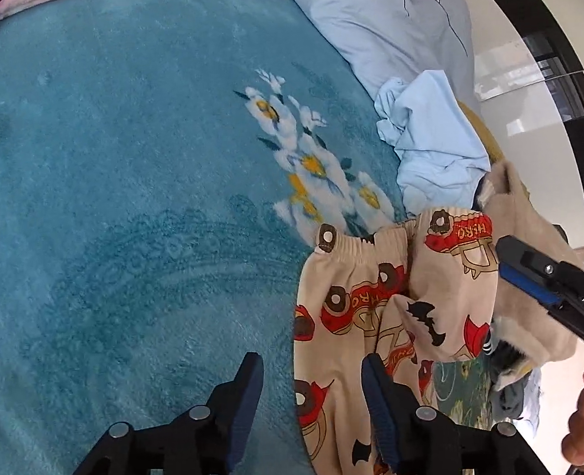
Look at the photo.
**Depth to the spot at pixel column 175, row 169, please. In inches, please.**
approx. 6.2 inches

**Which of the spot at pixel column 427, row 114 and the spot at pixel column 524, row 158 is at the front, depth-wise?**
the spot at pixel column 427, row 114

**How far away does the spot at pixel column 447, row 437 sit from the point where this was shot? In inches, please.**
approx. 2.0 inches

